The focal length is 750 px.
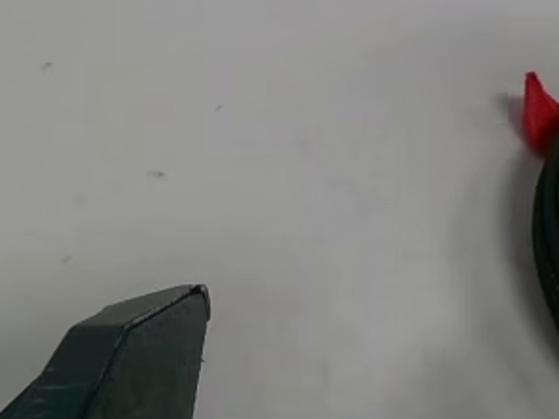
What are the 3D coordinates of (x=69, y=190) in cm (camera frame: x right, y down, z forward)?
(-4.7, -0.4, 17.9)

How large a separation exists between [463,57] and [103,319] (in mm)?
170

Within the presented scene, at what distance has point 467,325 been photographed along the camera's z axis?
0.528 feet

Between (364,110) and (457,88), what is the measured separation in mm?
32

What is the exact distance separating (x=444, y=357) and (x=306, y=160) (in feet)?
0.208

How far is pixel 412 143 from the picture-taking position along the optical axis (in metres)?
0.200

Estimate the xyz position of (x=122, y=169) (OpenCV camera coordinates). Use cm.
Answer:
(-3.7, -0.9, 18.5)

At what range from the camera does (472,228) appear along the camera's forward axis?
17.9cm

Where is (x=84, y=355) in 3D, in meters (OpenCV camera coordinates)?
(-0.019, 0.014, 0.077)

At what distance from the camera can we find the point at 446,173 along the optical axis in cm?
19.3

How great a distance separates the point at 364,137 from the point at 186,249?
0.194 feet

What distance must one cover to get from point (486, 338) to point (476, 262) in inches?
0.83

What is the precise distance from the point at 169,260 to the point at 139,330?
86 mm

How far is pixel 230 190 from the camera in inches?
7.21

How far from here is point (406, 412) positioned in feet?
0.484

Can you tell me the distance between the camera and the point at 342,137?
0.652ft

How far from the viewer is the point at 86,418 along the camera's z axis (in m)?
0.069

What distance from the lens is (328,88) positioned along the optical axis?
0.211 metres
